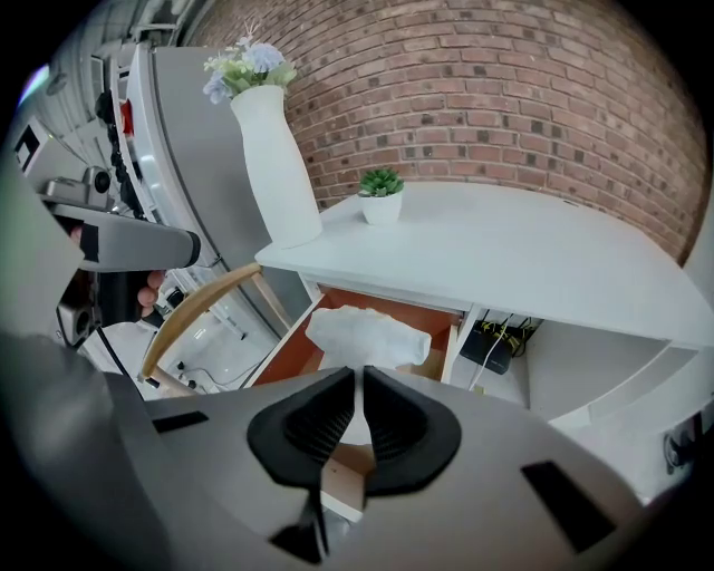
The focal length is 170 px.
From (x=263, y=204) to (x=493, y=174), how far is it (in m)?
0.707

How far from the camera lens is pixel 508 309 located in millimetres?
115

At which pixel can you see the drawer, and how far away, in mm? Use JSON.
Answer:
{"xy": [335, 302], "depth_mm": 396}

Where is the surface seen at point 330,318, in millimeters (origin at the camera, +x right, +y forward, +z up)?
(-22, 133, -28)

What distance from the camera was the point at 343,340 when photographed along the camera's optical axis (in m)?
0.125

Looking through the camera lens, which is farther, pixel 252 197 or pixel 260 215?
pixel 260 215

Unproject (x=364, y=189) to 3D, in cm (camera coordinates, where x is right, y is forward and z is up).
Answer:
(0.8, 22.7, 13.9)

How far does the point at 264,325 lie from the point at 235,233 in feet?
1.381

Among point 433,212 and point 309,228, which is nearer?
point 309,228

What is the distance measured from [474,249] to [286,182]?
0.256m

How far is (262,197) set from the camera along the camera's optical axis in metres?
0.218

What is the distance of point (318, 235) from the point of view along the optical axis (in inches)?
10.65

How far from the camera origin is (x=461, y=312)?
0.243 m

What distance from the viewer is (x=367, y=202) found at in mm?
237

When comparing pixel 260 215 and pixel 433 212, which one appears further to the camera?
pixel 260 215

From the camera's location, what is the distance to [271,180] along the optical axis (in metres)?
0.199

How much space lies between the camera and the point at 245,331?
3.614 ft

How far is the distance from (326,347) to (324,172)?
847 millimetres
